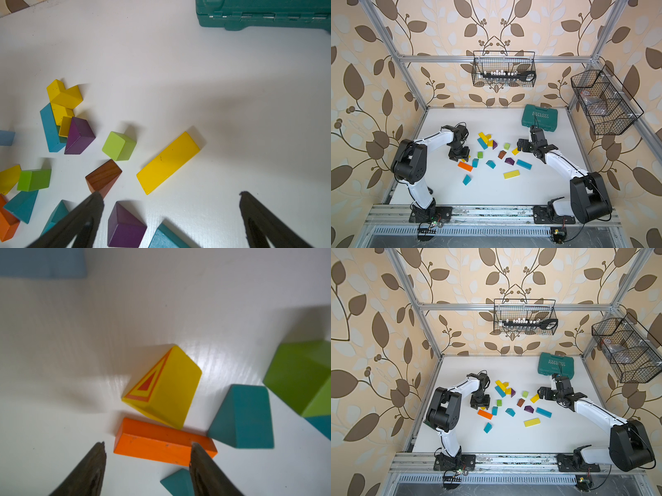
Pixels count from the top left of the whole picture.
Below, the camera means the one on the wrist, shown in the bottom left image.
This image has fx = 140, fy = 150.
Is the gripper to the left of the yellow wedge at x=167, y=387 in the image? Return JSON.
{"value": true}

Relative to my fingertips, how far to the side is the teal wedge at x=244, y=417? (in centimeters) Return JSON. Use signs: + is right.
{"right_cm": 6.8}

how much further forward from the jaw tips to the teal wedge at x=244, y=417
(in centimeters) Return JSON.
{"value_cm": 1.2}

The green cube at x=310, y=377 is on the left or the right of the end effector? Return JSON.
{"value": "right"}

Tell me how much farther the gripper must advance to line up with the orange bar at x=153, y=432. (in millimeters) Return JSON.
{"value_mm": 18}

